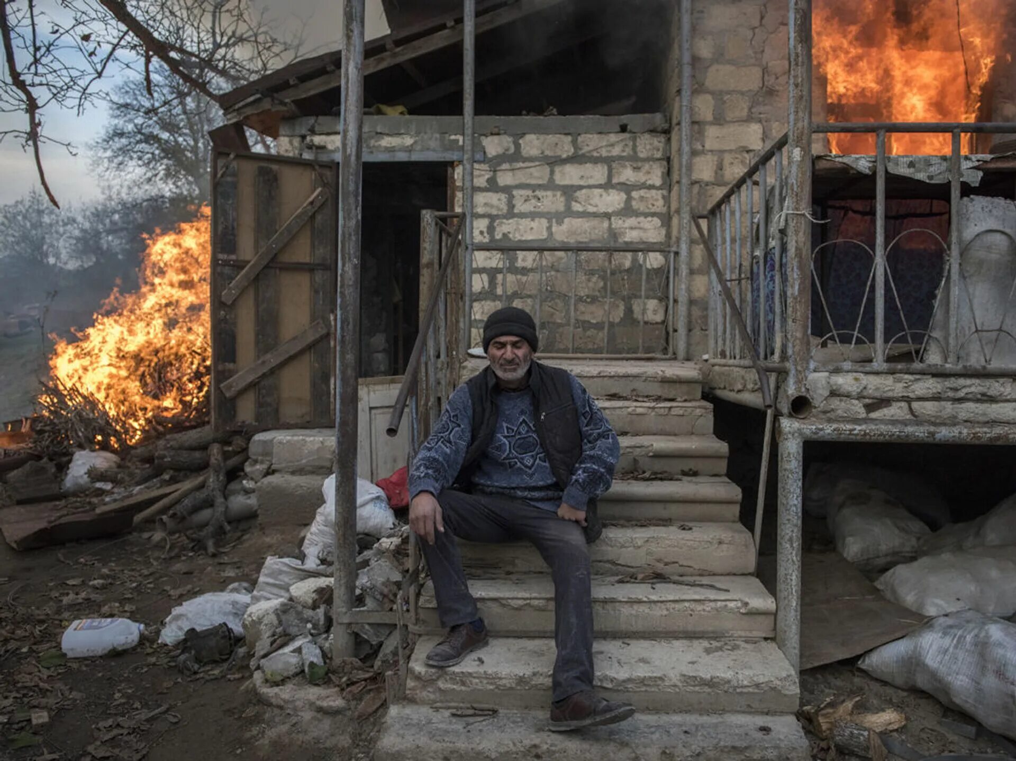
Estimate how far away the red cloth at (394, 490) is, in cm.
554.3
